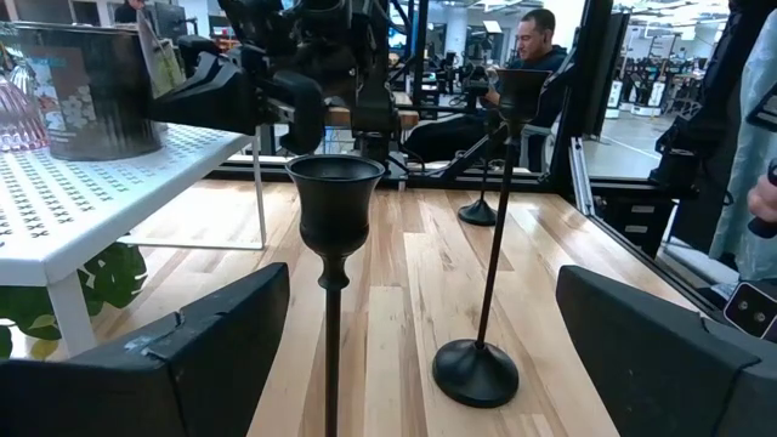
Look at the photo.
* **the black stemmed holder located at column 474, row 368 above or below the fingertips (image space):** Below.
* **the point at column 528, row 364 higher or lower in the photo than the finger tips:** Lower.
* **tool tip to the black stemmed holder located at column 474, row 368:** 224 millimeters.
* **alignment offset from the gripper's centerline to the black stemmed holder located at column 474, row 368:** Right by 53 millimeters, down by 156 millimeters.
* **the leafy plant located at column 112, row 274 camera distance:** 312 millimeters.
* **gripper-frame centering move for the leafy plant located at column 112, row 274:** Left by 235 millimeters, down by 91 millimeters.
